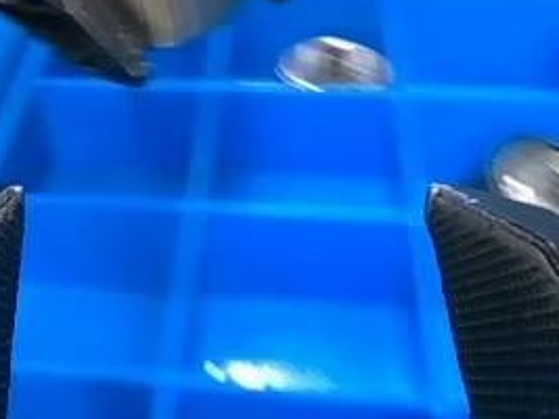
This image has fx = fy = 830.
<question>Depth to the point at (520, 151), please. In centimeters, please. Reply in plain English.</question>
<answer>The depth at the point at (520, 151) is 22.8 centimetres.</answer>
<question>whats closer to the camera the point at (403, 405) or the point at (369, 116)
Reply in plain English.</question>
<answer>Of the point at (403, 405) and the point at (369, 116), the camera is closer to the point at (403, 405).</answer>
<question>Find the depth of the point at (449, 170). In centimeters, please. Reply in plain English.</question>
<answer>The point at (449, 170) is at a depth of 24.4 centimetres.</answer>
<question>Checking: how far is the point at (490, 329) from my camera right now? In centimeters, please. Reply in plain English.</question>
<answer>The point at (490, 329) is at a depth of 9.4 centimetres.</answer>
<question>Along the viewing direction, how far away is the point at (15, 97)? In centimeters, please. Reply in plain English.</question>
<answer>The distance from the camera to the point at (15, 97) is 22.4 centimetres.</answer>
<question>For this image, determine the depth of the point at (302, 281). In centimeters, please. Reply in plain English.</question>
<answer>The point at (302, 281) has a depth from the camera of 20.9 centimetres.</answer>
